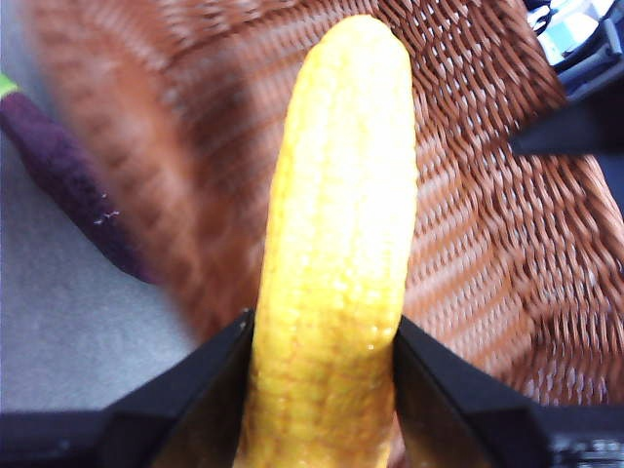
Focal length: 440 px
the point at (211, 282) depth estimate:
0.240 metres.
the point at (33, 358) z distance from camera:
0.250 metres.
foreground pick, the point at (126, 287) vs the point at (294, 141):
The point at (294, 141).
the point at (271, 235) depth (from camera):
0.118 metres.
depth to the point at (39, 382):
0.247 metres.
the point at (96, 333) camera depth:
0.271 metres.
